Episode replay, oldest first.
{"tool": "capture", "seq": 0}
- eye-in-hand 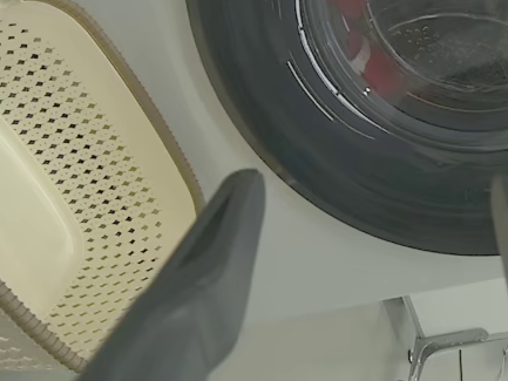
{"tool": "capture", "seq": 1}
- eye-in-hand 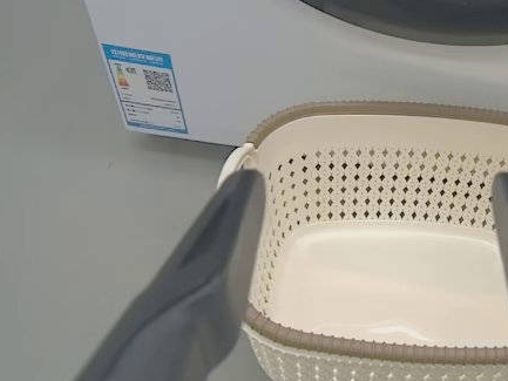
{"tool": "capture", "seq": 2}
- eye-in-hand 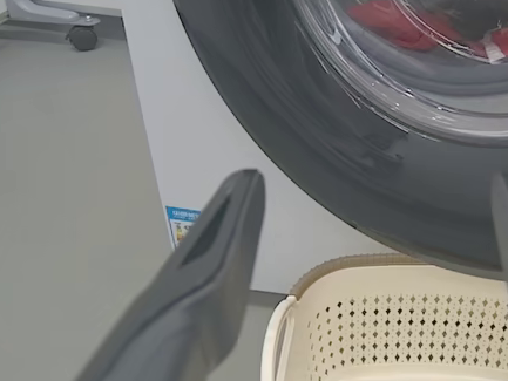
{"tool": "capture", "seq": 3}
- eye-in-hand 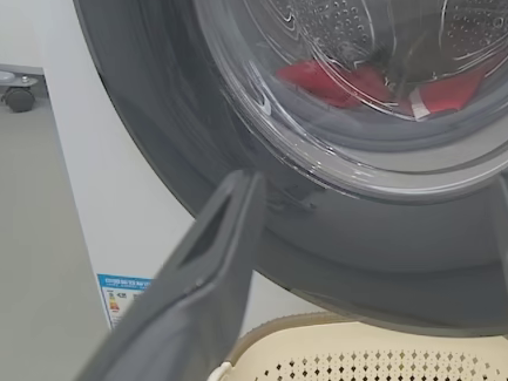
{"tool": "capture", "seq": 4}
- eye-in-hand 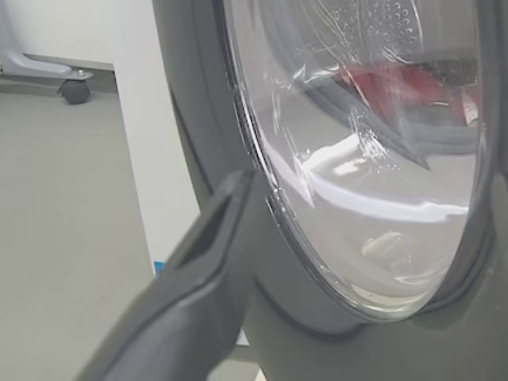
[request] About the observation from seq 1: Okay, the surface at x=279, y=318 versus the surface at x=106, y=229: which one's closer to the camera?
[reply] the surface at x=279, y=318
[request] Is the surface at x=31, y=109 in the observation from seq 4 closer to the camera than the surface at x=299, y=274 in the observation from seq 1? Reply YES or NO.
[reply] NO
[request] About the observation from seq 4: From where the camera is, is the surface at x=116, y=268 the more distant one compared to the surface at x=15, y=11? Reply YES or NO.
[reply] NO
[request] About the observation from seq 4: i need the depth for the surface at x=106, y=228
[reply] 39.0 in
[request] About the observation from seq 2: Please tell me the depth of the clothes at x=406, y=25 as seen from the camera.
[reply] 20.0 in
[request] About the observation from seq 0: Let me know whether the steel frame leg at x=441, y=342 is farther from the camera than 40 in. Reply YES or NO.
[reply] YES
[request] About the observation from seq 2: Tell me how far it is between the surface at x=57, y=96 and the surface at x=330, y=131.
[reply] 33.4 in
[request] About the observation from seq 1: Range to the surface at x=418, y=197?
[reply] 22.1 in
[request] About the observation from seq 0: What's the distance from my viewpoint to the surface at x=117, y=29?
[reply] 22.3 in
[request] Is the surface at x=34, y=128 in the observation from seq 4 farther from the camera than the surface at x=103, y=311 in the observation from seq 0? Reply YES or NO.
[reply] YES
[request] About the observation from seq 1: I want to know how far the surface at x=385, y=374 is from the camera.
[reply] 15.1 in
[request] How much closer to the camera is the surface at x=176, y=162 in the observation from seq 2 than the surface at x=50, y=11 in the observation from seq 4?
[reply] 27.4 in
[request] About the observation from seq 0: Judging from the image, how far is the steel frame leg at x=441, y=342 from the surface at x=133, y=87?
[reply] 43.2 in
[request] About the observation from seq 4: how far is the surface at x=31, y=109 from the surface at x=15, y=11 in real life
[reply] 8.4 in
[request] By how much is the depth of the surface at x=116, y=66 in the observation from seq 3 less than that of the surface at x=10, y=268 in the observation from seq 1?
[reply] 4.0 in
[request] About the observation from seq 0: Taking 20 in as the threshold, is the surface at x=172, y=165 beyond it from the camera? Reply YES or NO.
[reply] YES
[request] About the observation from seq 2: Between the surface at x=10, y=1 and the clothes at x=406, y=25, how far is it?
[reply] 42.4 in
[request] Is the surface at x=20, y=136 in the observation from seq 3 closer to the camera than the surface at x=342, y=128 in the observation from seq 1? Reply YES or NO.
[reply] NO
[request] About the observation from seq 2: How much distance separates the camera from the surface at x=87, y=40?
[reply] 53.2 in
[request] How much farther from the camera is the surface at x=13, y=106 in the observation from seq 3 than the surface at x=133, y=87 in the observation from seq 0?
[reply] 33.1 in
